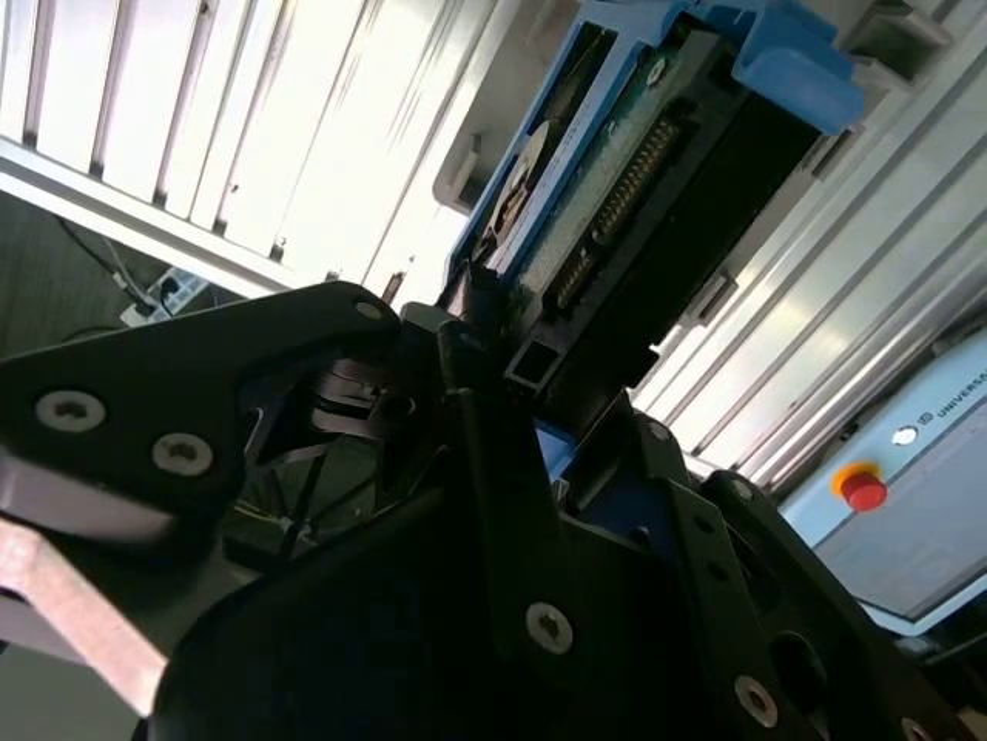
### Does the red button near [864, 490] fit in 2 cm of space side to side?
nope

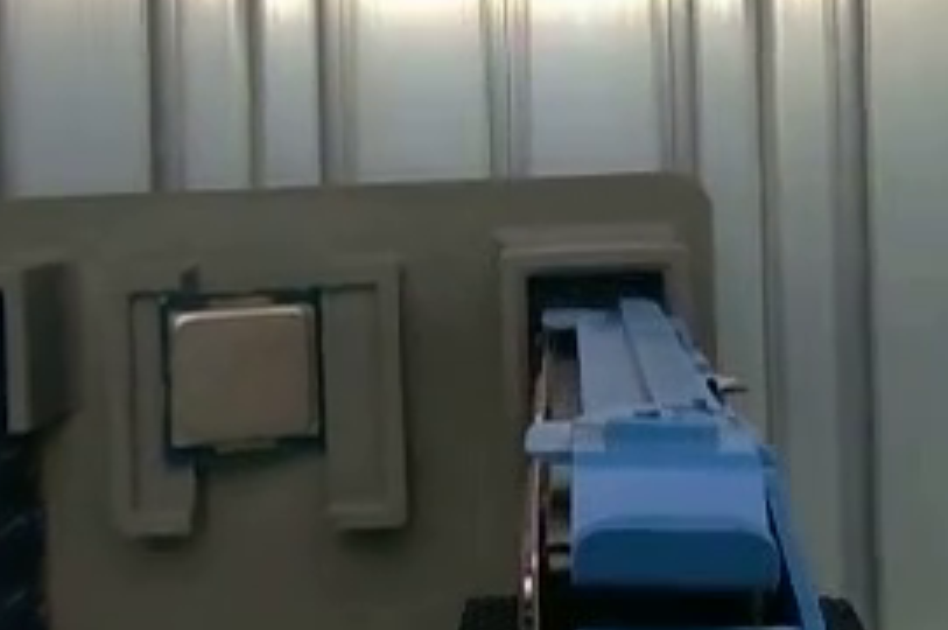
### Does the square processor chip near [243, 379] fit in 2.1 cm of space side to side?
nope

